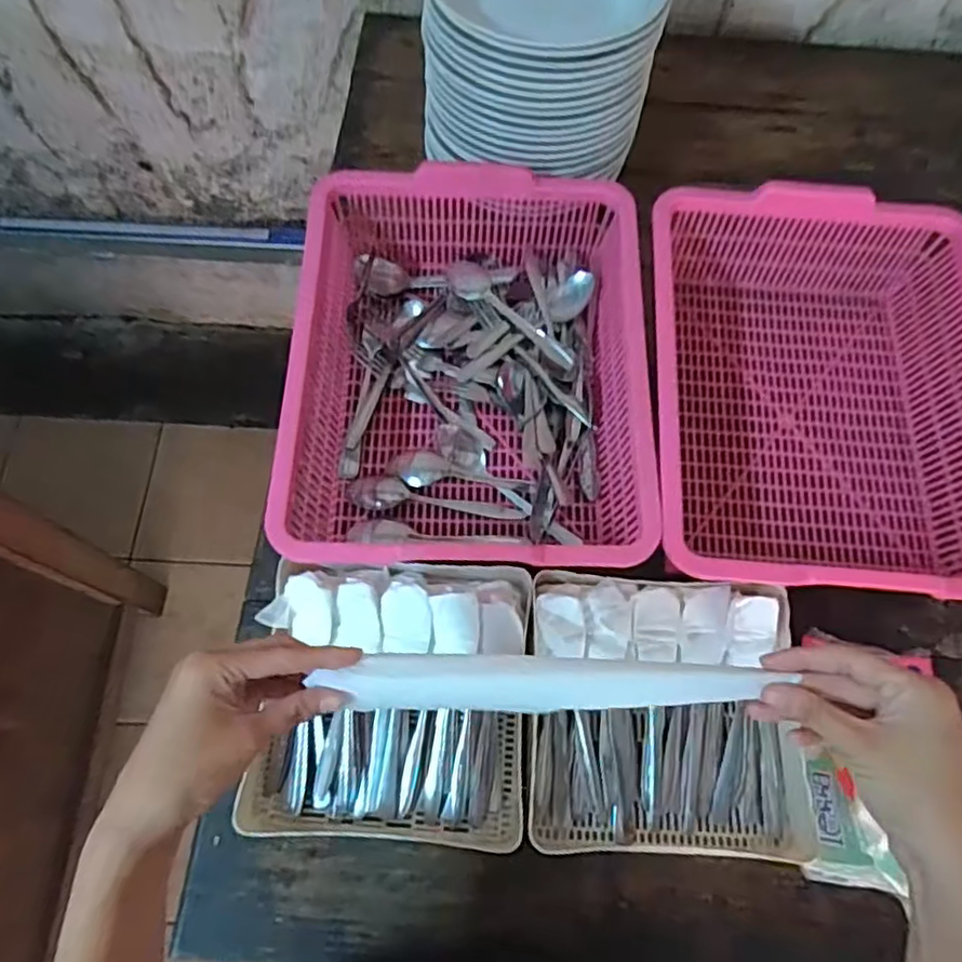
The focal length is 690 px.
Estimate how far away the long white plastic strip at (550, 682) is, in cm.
37.7
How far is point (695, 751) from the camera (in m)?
0.535
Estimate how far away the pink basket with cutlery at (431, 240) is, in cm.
65.9
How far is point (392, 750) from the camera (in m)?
0.526
